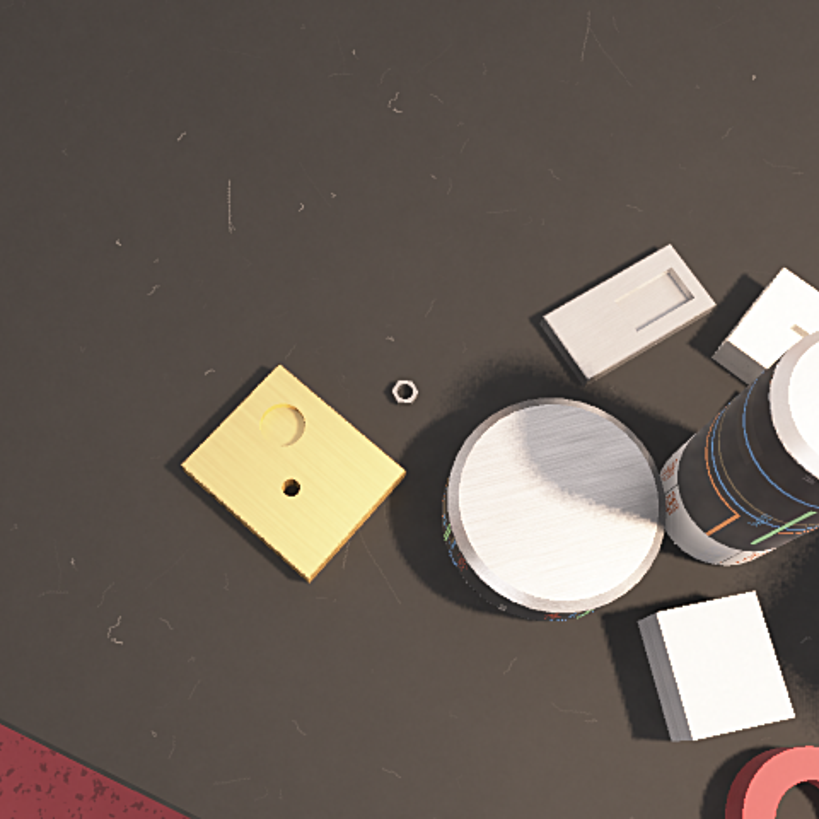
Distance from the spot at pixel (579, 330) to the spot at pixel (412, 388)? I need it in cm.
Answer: 8
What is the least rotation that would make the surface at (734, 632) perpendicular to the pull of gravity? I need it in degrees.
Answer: 0
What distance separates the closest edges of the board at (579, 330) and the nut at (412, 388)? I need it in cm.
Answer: 6
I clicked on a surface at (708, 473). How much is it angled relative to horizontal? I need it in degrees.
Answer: 90
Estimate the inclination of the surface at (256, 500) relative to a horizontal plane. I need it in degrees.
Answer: 0
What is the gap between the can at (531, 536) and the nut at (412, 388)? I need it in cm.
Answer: 3
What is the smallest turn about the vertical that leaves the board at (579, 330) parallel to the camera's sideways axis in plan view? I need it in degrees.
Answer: 32
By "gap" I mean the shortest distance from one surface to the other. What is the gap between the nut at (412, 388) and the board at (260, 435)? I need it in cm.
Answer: 2
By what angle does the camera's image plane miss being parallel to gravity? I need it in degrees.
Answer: 72
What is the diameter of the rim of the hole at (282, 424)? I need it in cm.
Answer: 2
